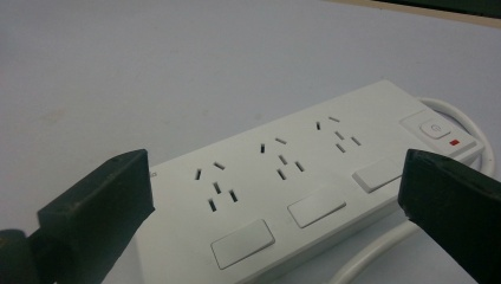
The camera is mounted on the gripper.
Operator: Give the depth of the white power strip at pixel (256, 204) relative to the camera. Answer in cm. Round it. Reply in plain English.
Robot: Around 14 centimetres.
